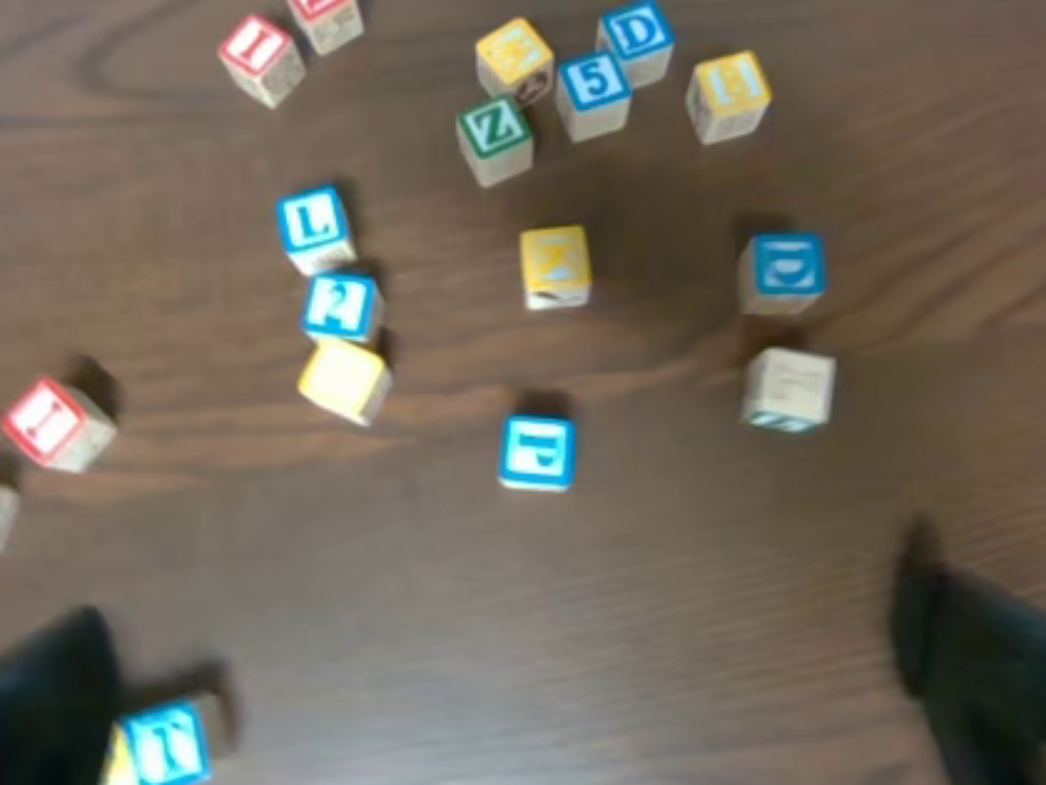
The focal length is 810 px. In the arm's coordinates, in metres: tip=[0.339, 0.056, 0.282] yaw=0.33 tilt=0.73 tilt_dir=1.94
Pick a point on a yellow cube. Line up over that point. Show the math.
Yellow cube: pixel (554, 247)
Where the gripper would land: (515, 623)
Gap right in the picture ~ 0.019 m
Gap up in the picture ~ 0.171 m
Picture right, in the arm's axes = (cos(yaw), sin(yaw)) = (cos(0.33), sin(0.33)) = (0.946, 0.324)
Picture up, in the arm's axes = (-sin(yaw), cos(yaw)) = (-0.324, 0.946)
Move = gap right * picture right + gap up * picture up = 0.019 * (0.946, 0.324) + 0.171 * (-0.324, 0.946) = (-0.037, 0.168) m
Target = tip + move = (0.339, 0.056) + (-0.037, 0.168) = (0.302, 0.224) m
Distance to move = sqrt((-0.037)**2 + 0.168**2) = 0.172 m
Lined up already (within 0.02 m)? 0.172 >= 0.02, so no
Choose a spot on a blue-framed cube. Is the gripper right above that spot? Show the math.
Blue-framed cube: pixel (536, 437)
Where the gripper would land: (515, 623)
Gap right in the picture ~ 0.010 m
Gap up in the picture ~ 0.080 m
Picture right, in the arm's axes = (cos(yaw), sin(yaw)) = (cos(0.33), sin(0.33)) = (0.946, 0.324)
Picture up, in the arm's axes = (-sin(yaw), cos(yaw)) = (-0.324, 0.946)
Move = gap right * picture right + gap up * picture up = 0.010 * (0.946, 0.324) + 0.080 * (-0.324, 0.946) = (-0.016, 0.079) m
Target = tip + move = (0.339, 0.056) + (-0.016, 0.079) = (0.323, 0.135) m
Distance to move = sqrt((-0.016)**2 + 0.079**2) = 0.081 m
Lined up (within 0.02 m)? 0.081 >= 0.02, so no
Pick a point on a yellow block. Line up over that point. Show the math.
Yellow block: pixel (735, 90)
Where the gripper would land: (515, 623)
Gap right in the picture ~ 0.112 m
Gap up in the picture ~ 0.254 m
Picture right, in the arm's axes = (cos(yaw), sin(yaw)) = (cos(0.33), sin(0.33)) = (0.946, 0.324)
Picture up, in the arm's axes = (-sin(yaw), cos(yaw)) = (-0.324, 0.946)
Move = gap right * picture right + gap up * picture up = 0.112 * (0.946, 0.324) + 0.254 * (-0.324, 0.946) = (0.024, 0.277) m
Target = tip + move = (0.339, 0.056) + (0.024, 0.277) = (0.363, 0.333) m
Distance to move = sqrt(0.024**2 + 0.277**2) = 0.278 m
Lined up already (within 0.02 m)? 0.278 >= 0.02, so no
